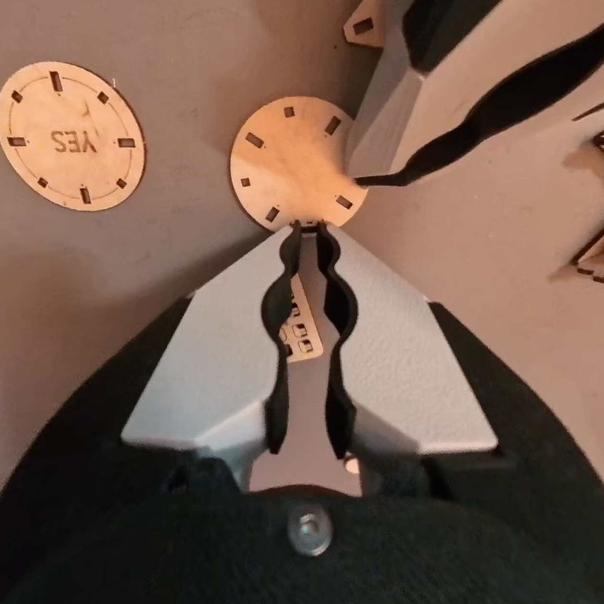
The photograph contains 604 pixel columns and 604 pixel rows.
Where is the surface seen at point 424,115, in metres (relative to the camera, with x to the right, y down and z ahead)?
(0.030, -0.045, 0.088)

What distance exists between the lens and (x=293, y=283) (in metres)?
0.169

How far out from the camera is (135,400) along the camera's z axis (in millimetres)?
73

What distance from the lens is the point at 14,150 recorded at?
14.2 cm

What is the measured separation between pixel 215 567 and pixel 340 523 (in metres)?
0.016

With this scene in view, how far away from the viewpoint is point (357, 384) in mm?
76

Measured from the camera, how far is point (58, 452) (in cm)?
6.6

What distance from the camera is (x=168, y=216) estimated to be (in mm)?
156

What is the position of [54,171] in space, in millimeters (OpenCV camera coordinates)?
(-94, -51, 146)

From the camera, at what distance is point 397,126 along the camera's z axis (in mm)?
93

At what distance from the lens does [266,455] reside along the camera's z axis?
230mm

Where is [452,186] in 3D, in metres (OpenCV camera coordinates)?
(0.059, -0.046, 0.145)

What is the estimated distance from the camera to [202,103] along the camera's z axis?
0.133 m
